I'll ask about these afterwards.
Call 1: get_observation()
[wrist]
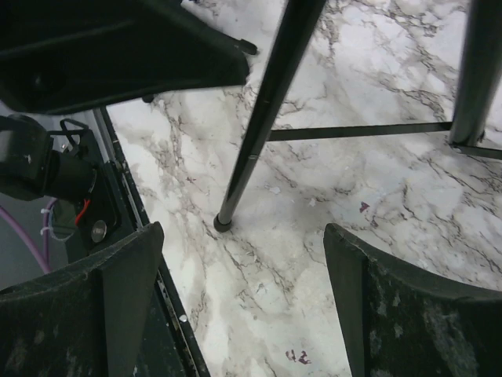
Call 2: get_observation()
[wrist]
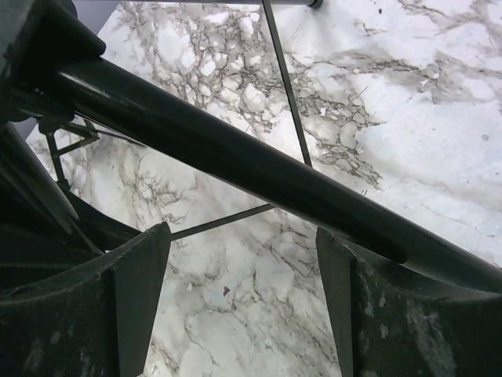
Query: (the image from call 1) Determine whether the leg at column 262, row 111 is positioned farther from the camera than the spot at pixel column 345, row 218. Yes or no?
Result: no
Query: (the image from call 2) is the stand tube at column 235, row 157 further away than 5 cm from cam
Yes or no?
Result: yes
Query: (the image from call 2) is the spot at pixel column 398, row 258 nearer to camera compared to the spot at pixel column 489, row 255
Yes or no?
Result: yes
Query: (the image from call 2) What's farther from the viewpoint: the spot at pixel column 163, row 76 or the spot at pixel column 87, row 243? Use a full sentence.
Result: Comparing the spot at pixel column 163, row 76 with the spot at pixel column 87, row 243, the object at greater depth is the spot at pixel column 163, row 76.
